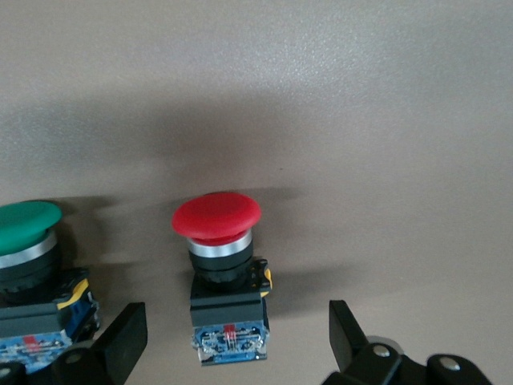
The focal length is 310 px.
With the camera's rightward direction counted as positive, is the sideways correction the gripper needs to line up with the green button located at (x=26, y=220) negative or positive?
Negative
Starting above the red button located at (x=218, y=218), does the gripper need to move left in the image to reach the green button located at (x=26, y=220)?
Yes
